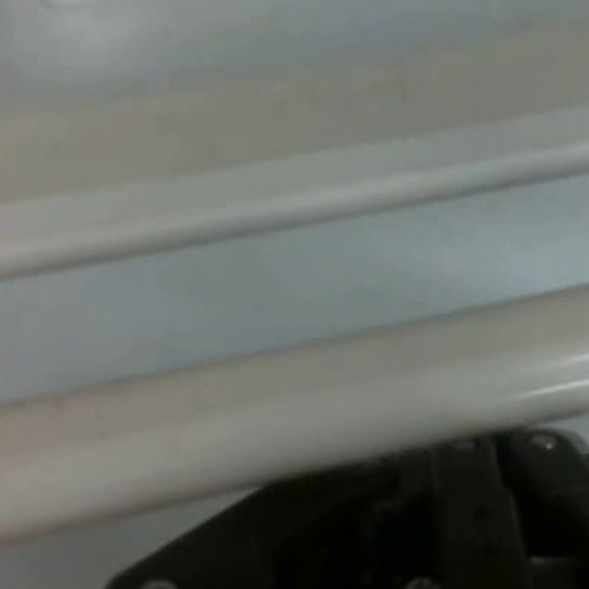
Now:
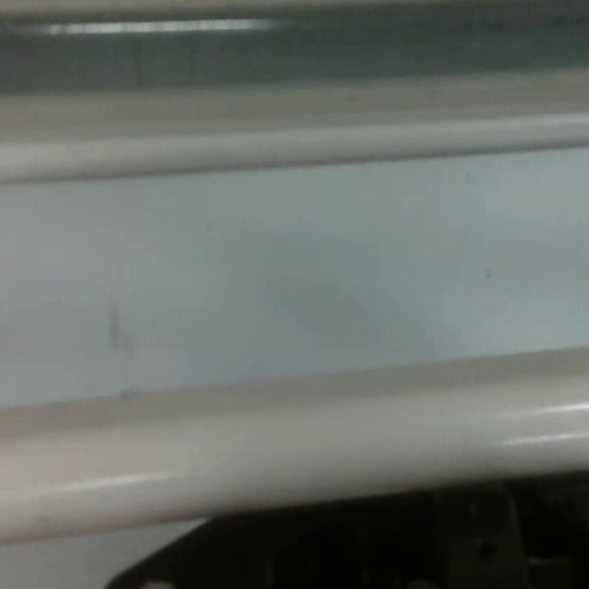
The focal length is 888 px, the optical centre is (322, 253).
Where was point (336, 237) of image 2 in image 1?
[315, 32]
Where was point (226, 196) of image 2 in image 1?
out of view
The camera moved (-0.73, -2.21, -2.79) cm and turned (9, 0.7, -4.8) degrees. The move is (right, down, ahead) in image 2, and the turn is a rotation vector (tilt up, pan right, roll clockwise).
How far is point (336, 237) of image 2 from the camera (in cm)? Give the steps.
In image 1: (315, 32)
Lens distortion: small
Corrected for the turn = (315, 32) rotated by (-9, -0.7, 4.8) degrees = (317, 175)
Parallax in y = 175 - 237 = -62 px
Pixels from centre = 175 - 253 = -78 px
Depth = (focal length · move down - pixels from centre · move ahead) / parallax = (888 · (-2.21) - (-78) · (-2.79)) / (-62) = (-1962.48 - 217.62) / (-62) = -2180.1 / (-62) = 35.2 cm
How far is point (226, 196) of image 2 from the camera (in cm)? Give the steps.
In image 1: out of view, so can't triangulate
Estimated depth ≈ 35.3 cm
